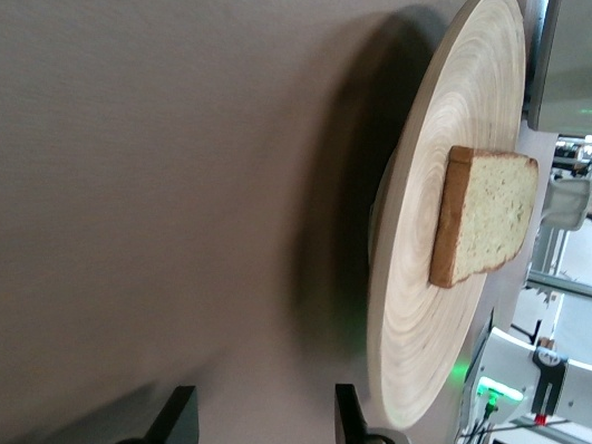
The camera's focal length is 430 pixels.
Input: In end-effector terms, how much left/right and up/down until the tool tip points at the bread? I need it in centimeters. Answer in a sentence.
Output: Adjust 15.4 centimetres right and 9.1 centimetres up.
Input: How much farther forward along the tool axis is the bread than the fingertips? I need it in centimeters. Answer in a sentence.
Output: The bread is 16.1 centimetres ahead.
